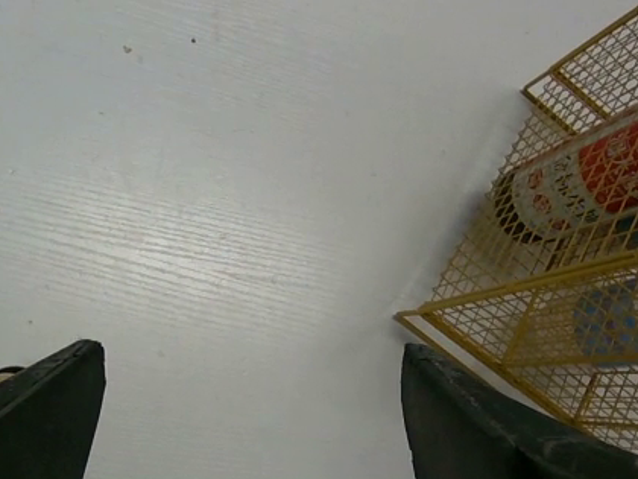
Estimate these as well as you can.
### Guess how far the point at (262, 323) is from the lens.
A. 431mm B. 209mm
A

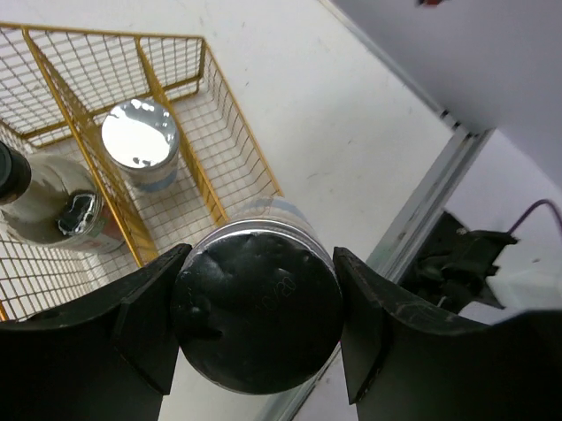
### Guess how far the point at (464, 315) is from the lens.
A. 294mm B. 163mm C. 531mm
C

